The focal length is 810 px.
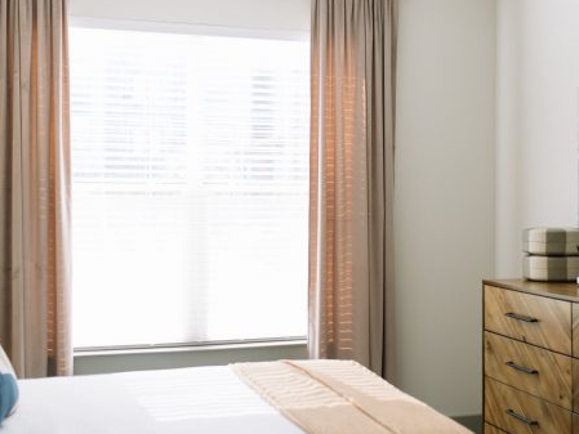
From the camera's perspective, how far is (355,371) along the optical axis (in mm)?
2944

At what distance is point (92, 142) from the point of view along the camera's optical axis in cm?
409

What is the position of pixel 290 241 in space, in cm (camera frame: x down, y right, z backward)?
(13, 1, -434)

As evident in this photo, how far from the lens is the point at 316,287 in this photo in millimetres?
4208

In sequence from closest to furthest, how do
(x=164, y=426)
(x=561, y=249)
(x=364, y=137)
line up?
(x=164, y=426) → (x=561, y=249) → (x=364, y=137)

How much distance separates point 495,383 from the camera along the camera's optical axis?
3568 millimetres

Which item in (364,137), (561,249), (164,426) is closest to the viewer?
(164,426)

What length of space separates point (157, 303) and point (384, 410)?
2.01m

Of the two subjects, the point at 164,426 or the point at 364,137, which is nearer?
the point at 164,426

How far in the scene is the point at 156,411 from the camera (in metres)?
2.43

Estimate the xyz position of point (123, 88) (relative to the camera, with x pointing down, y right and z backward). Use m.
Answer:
(-0.65, -0.83, -4.12)

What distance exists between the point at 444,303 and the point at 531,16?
1.63m

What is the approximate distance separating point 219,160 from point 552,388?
2023mm

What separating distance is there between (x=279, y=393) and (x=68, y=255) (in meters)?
1.69

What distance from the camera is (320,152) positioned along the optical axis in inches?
165

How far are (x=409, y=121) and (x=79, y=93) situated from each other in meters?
1.74

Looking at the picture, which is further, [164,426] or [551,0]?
[551,0]

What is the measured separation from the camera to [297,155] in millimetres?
4341

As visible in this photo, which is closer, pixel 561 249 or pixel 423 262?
pixel 561 249

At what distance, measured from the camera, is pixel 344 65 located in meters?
4.28

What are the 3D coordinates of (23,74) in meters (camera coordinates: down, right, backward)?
(-0.67, -1.23, -3.85)

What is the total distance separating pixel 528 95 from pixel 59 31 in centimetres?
239

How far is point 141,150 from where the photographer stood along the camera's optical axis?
163 inches
